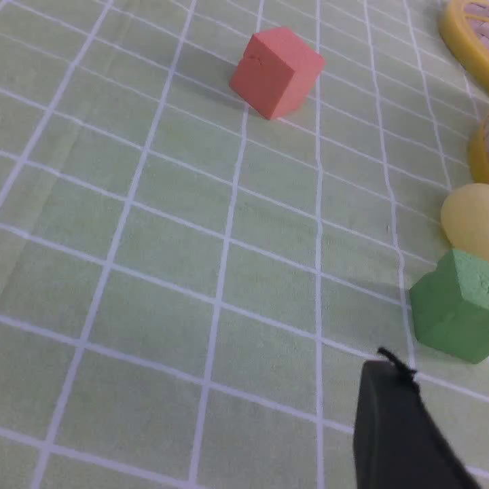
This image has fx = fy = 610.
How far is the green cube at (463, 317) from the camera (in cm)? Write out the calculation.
Actual size ≈ 4.7 cm
Opposite edges: (447, 354), (488, 262)
Size in pixels = √((488 − 447)² + (354 − 262)²) = 101 px
Depth = focal length × actual size ÷ size in pixels = 610 × 4.7 ÷ 101 = 28.4 cm
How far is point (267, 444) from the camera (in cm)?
21.6
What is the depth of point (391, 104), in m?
0.438
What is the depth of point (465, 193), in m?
0.351
